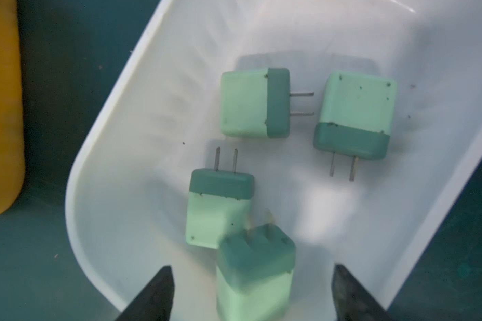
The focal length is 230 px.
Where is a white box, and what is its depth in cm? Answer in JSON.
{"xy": [452, 26], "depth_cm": 13.7}
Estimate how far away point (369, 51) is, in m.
0.166
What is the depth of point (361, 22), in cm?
16.7
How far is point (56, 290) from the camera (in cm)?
19.9
